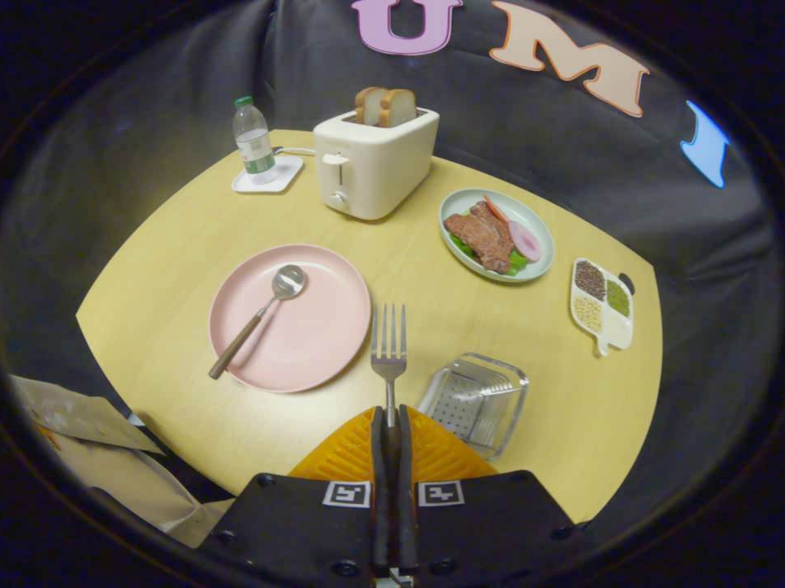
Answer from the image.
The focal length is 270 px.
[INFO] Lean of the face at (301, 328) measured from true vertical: 90 deg
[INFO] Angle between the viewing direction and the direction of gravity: 26 deg
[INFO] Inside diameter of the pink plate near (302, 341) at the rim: 19.8 cm
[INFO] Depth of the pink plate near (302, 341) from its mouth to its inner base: 2.5 cm
